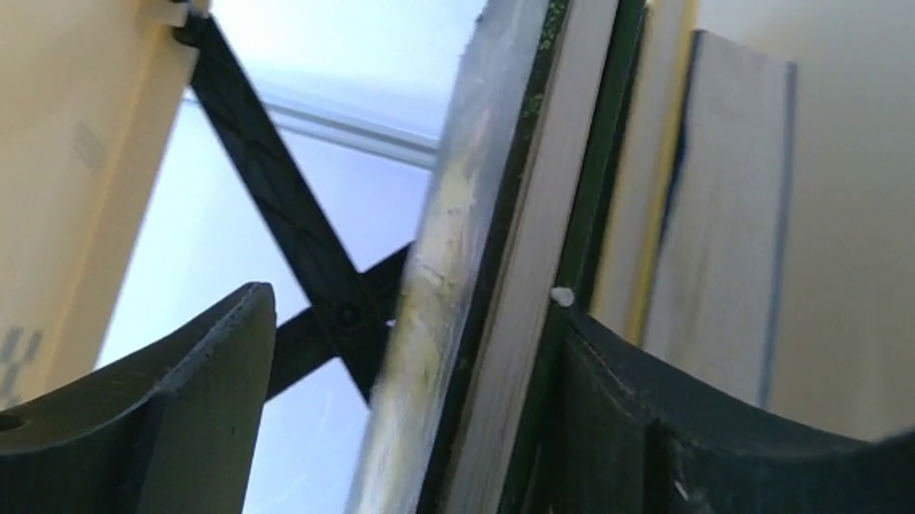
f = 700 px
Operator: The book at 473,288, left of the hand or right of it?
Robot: Right, as far as I can tell.
